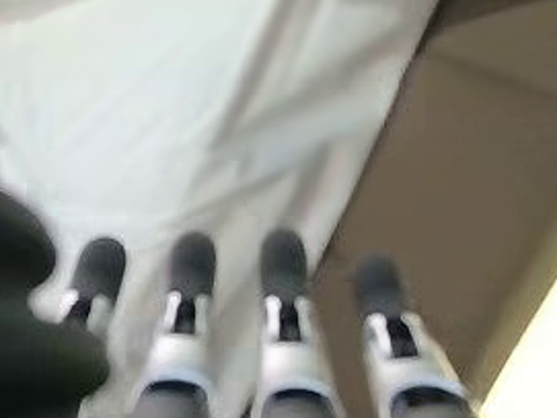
Please report the distance between the lens and the spot at pixel x=136, y=29.
=> 26.2 in.
For this image, determine the depth of the spot at pixel x=436, y=176.
=> 22.0 in.
How far does the camera sit from the spot at pixel x=299, y=149?
=> 22.3 in.
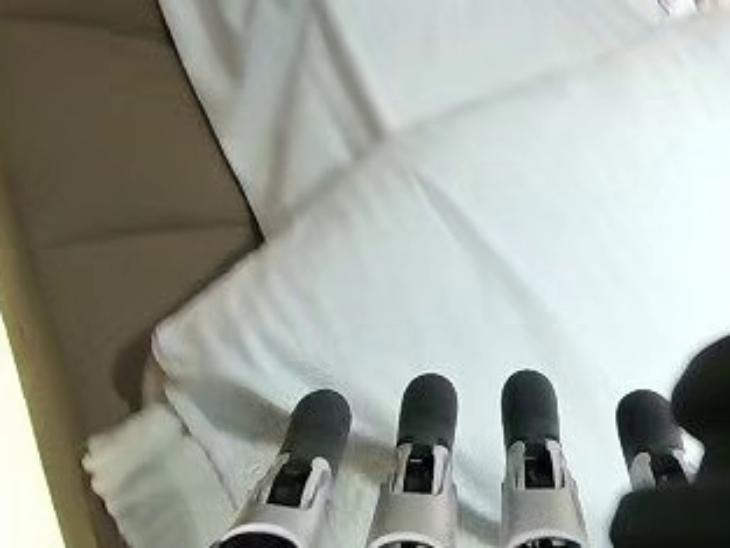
Please report the distance between the lens and the spot at pixel x=269, y=364.
=> 16.9 in.
For this image, determine the depth of the spot at pixel x=521, y=315.
=> 17.3 in.
How far does the camera sit from the spot at pixel x=157, y=229?
=> 22.9 in.
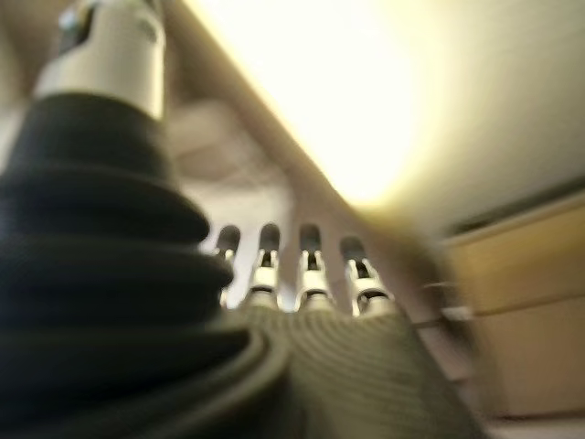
Please report the distance between the lens and the spot at pixel x=295, y=187.
=> 13.1 in.
For this image, determine the depth of the spot at pixel x=391, y=282.
=> 17.3 in.
How far does the camera sit from the spot at pixel x=428, y=294?
=> 19.4 in.
